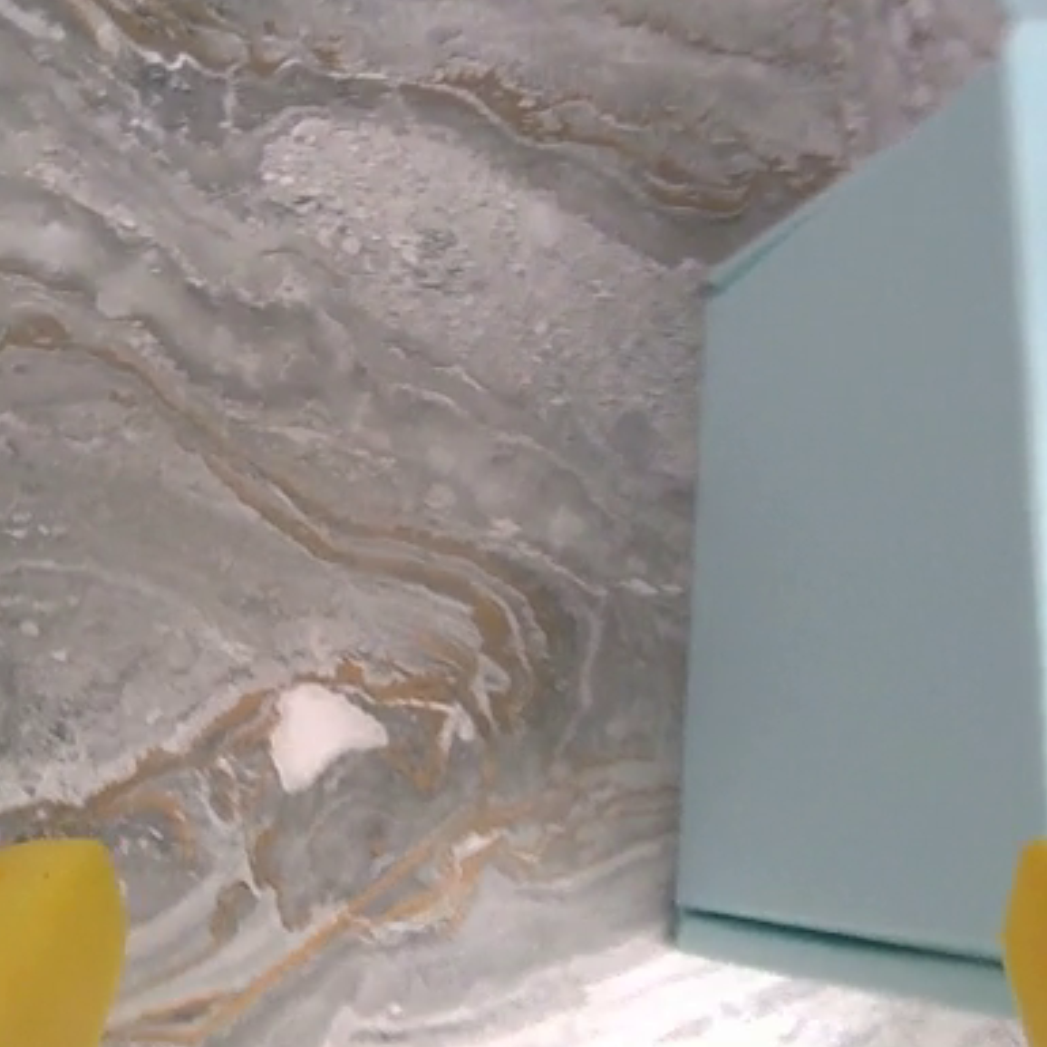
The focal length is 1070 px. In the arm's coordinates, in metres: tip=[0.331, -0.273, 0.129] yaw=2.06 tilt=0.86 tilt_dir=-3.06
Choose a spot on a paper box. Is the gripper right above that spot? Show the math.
Paper box: at (942, 526)
Spot straight below the gripper: (297, 878)
Offset right in the image ≈ 0.078 m
Offset up in the image ≈ 0.053 m
Image right, in the arm's axes = (cos(yaw), sin(yaw)) = (cos(2.06), sin(2.06)) = (-0.470, 0.883)
Image up, in the arm's axes = (-sin(yaw), cos(yaw)) = (-0.883, -0.470)
Move = offset right × image right + offset up × image up = 0.078 × (-0.470, 0.883) + 0.053 × (-0.883, -0.470) = (-0.083, 0.044) m
Goal = tip + move = (0.331, -0.273) + (-0.083, 0.044) = (0.248, -0.229) m
Distance to move = √((-0.083)² + 0.044²) = 0.094 m
Lined up (within 0.02 m)? 0.094 ≥ 0.02, so no
